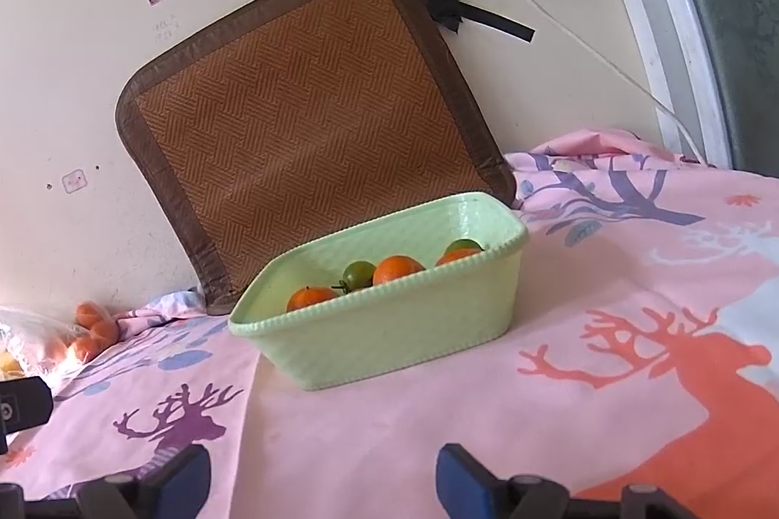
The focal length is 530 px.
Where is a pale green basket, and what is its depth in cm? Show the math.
Pixel: (453, 307)
Endpoints: (245, 337), (521, 253)
Span in pixels = sqrt((521 - 245)^2 + (337 - 253)^2) = 288 px
True span ≈ 14.3 cm
Distance from the camera = focal length * true span / span in pixels = 530 * 14.3 / 288 = 26.3 cm
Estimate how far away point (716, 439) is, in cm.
14.7
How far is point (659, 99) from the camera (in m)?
0.518
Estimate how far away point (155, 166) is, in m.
0.584
